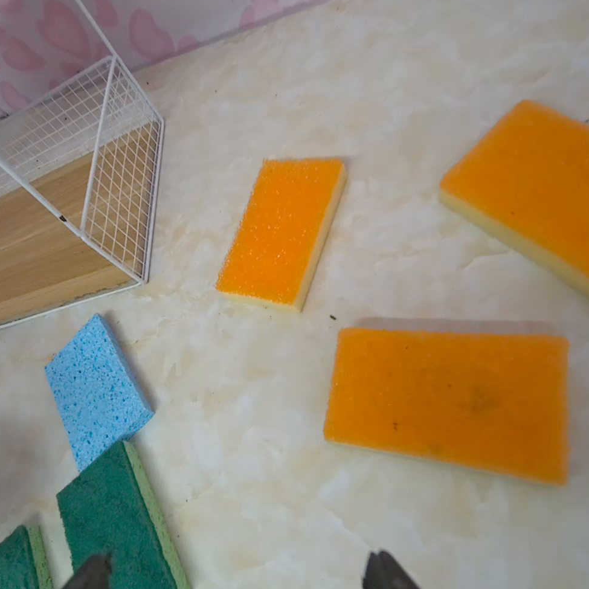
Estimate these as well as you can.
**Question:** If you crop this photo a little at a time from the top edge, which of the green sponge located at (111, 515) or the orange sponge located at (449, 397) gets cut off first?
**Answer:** The orange sponge.

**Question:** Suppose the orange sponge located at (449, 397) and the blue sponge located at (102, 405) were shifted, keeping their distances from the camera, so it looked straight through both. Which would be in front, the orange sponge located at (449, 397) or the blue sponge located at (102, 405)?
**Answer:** The orange sponge.

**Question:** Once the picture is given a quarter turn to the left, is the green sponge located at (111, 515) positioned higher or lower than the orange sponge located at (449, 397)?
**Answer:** Lower.

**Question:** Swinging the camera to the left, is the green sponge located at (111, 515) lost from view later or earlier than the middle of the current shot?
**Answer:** Later.

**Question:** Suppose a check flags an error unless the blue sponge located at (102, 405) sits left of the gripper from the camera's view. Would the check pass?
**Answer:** Yes.

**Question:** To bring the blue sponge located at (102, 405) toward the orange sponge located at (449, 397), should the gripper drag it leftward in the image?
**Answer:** No.

